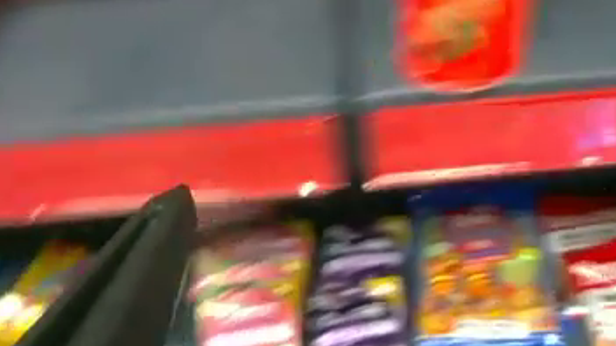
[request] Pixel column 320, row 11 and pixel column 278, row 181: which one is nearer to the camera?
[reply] pixel column 278, row 181
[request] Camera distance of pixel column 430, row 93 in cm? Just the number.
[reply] 29.1
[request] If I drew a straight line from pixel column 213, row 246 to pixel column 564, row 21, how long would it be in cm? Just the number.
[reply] 55.7
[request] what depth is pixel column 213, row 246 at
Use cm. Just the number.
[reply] 76.7
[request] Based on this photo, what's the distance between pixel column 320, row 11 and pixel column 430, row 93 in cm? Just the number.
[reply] 11.4
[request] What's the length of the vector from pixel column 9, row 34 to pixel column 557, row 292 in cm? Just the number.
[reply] 57.6
